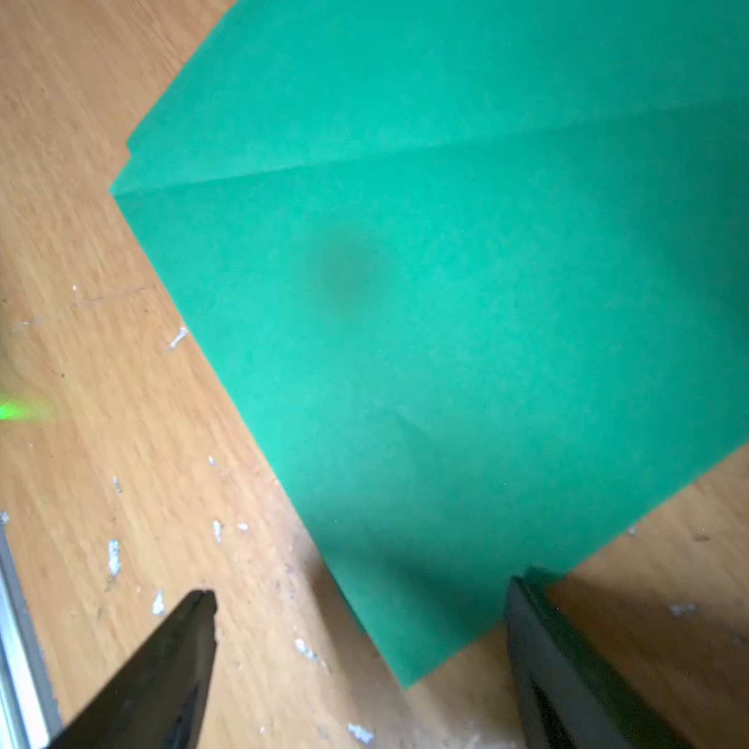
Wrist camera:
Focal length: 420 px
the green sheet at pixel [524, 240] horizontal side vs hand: right
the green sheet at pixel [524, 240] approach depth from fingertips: 45 millimeters
